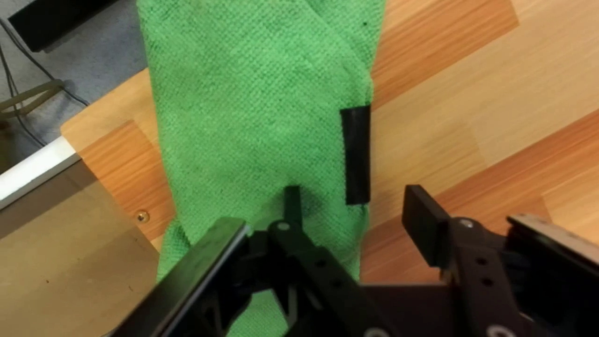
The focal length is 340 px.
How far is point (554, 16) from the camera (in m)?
0.16
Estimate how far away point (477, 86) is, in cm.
17.3
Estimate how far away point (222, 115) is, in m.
0.16
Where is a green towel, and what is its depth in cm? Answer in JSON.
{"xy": [260, 62], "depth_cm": 14.9}
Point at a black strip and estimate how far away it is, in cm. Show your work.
Location: (354, 115)
Endpoints: (355, 107), (359, 204)
Apparent size = sqrt((359 - 355)^2 + (204 - 107)^2) = 97 px
Real size ≈ 4.9 cm
Distance from the camera = focal length * real size / apparent size = 340 * 4.9 / 97 = 17.2 cm
